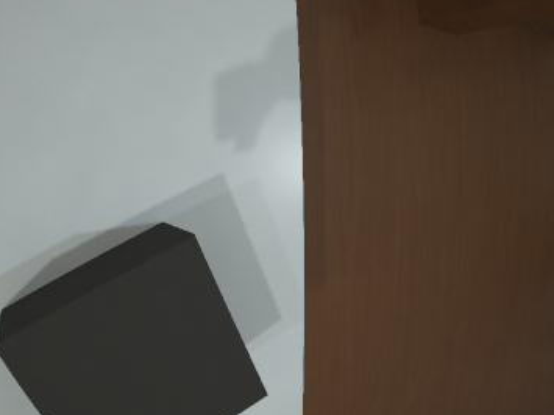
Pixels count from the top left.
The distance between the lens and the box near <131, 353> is 24 cm.
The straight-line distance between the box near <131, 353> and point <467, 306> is 150 cm.
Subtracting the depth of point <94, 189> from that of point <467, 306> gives 121 cm.
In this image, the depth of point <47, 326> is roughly 21 cm.
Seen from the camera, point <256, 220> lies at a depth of 35 cm.
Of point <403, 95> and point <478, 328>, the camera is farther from point <478, 328>.
